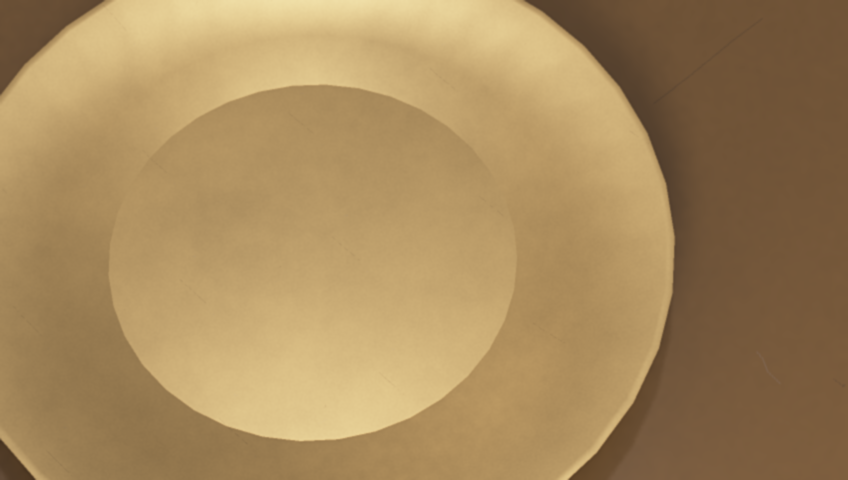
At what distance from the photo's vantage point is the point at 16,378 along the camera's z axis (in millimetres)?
535

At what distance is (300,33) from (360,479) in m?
0.19

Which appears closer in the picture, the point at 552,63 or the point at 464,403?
the point at 464,403

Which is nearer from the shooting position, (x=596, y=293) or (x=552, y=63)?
(x=596, y=293)

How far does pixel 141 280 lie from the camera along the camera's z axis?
0.57m

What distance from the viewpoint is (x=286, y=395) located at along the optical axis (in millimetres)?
550

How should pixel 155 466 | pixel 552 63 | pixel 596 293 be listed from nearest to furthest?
pixel 155 466 < pixel 596 293 < pixel 552 63

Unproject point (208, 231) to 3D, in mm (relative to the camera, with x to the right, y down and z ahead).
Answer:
(-81, -3, 583)

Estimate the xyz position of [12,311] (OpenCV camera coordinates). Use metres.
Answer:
(-0.146, 0.025, 0.551)

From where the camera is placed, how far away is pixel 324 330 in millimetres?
564

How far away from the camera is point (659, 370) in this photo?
56.4cm

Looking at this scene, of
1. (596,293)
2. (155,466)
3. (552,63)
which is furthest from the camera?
(552,63)

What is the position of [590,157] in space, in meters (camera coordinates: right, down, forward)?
(0.063, -0.031, 0.589)

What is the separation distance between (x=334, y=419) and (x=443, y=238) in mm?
83

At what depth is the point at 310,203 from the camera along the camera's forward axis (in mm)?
590

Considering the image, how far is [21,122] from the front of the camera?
585 mm

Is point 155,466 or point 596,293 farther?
point 596,293

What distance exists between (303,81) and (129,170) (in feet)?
0.26

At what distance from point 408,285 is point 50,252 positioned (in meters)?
0.13

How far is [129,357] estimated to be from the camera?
0.56 meters

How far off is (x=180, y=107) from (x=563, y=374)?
7.30 inches

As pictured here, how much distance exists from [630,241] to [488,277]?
0.05m

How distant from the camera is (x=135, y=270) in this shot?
574 mm
